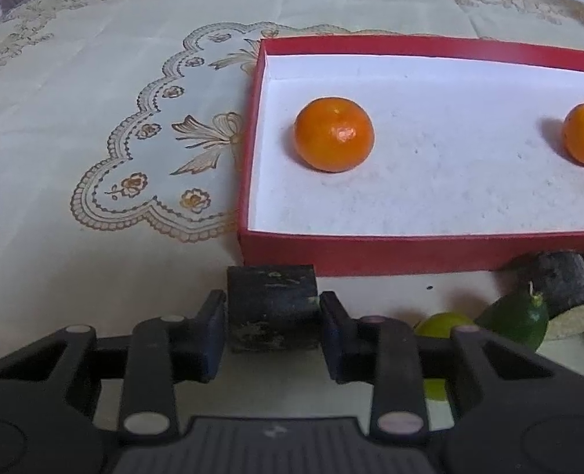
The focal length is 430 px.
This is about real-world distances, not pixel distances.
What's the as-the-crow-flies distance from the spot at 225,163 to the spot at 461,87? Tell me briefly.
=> It's about 187 millimeters.
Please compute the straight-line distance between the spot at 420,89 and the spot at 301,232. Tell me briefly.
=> Straight line: 158 millimeters.
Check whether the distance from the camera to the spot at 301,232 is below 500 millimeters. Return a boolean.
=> true
